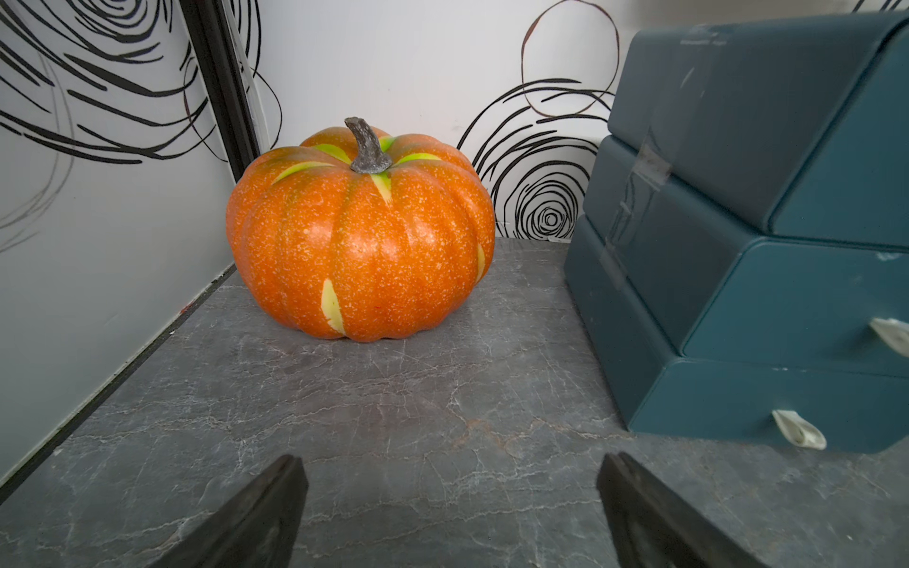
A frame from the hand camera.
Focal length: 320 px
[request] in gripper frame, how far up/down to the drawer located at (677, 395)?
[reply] down 0.063 m
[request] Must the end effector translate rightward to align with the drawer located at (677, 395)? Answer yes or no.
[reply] yes
